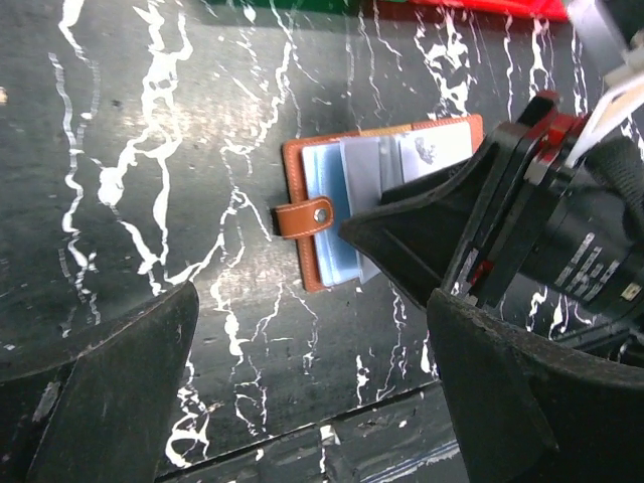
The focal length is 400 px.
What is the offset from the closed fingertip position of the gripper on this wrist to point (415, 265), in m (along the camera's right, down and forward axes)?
(0.057, -0.007, 0.067)

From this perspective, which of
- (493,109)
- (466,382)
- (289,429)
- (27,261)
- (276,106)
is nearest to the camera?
(466,382)

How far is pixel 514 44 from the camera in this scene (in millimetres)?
330

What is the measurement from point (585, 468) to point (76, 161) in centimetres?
23.7

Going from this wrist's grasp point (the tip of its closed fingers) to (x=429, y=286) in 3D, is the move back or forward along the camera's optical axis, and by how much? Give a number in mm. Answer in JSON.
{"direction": "forward", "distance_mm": 62}

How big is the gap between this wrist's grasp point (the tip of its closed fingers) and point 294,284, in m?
0.12

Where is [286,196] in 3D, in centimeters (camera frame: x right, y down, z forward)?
(-1.9, -3.1, 26.1)

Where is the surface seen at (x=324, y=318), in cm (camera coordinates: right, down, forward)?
(0.7, 5.4, 28.6)

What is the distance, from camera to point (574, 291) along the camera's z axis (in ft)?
0.58

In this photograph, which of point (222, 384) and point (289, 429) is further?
point (289, 429)

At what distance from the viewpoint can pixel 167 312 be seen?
117mm

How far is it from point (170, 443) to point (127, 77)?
0.22 metres

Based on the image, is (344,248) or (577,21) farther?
(344,248)

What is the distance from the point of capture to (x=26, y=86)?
0.635ft

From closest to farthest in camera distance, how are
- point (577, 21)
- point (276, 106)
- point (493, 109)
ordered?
point (577, 21), point (276, 106), point (493, 109)

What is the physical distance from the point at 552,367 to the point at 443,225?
0.13 m

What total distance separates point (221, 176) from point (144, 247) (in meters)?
0.06

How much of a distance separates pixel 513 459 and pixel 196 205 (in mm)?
204

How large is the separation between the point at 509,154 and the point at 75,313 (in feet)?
0.75

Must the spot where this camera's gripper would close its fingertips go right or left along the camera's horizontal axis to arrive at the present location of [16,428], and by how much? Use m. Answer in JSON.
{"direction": "left", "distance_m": 0.043}

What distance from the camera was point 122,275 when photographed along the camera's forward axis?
224 millimetres

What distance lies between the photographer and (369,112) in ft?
0.92

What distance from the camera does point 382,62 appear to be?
0.28 m

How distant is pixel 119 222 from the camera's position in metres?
0.22

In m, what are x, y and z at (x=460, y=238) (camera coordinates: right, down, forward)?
(0.066, -0.002, 0.179)

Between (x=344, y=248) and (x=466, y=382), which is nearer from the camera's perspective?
(x=466, y=382)

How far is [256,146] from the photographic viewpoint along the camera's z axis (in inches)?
9.74
